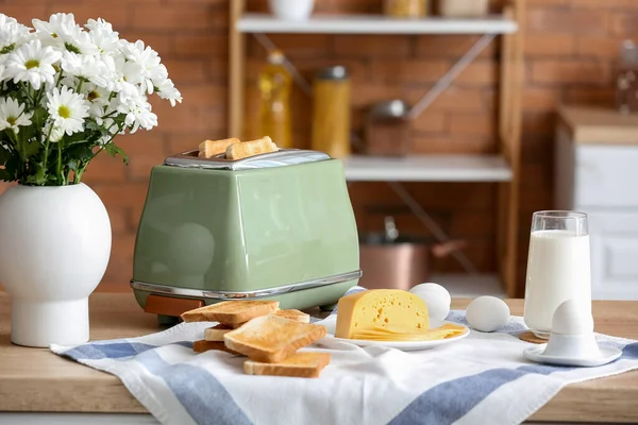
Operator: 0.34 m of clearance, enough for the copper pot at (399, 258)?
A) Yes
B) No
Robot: A
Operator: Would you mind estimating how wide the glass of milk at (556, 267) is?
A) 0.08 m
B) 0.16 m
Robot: A
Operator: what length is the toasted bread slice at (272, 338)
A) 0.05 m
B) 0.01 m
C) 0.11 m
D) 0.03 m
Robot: C
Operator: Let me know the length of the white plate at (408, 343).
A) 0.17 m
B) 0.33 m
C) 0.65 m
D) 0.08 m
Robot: A
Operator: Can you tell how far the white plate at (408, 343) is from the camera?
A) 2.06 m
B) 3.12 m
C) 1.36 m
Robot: A
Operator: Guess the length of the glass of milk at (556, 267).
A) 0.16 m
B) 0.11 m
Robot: A
